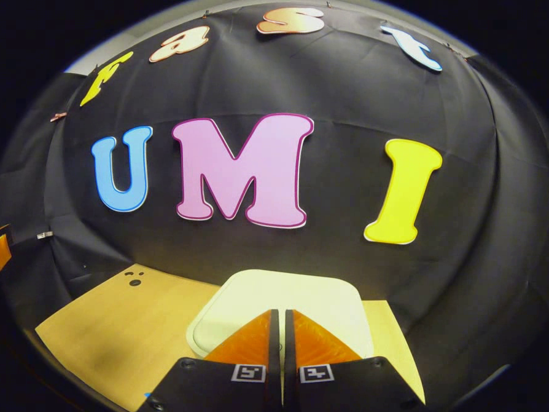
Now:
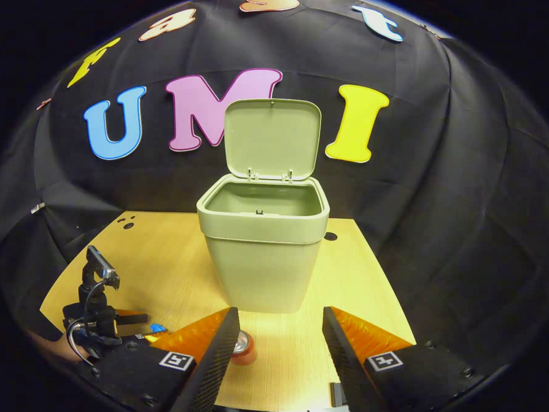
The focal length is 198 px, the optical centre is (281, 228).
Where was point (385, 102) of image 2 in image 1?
[438, 162]
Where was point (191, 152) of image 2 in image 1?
[202, 222]
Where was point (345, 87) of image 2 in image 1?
[392, 143]
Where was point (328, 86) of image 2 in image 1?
[371, 141]
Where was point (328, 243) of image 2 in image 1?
hidden
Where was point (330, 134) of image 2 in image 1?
[371, 209]
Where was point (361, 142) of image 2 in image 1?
[408, 219]
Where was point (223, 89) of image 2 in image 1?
[239, 142]
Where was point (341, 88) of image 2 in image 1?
[388, 145]
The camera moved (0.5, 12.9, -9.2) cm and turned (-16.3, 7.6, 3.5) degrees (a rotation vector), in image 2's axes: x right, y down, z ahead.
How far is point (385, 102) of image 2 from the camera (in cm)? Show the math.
Same point in image 1: (438, 162)
Lens distortion: too large to triangulate
Depth ≈ 39.9 cm
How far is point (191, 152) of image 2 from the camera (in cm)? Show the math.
Same point in image 1: (202, 222)
Lens distortion: too large to triangulate
Depth ≈ 53.5 cm
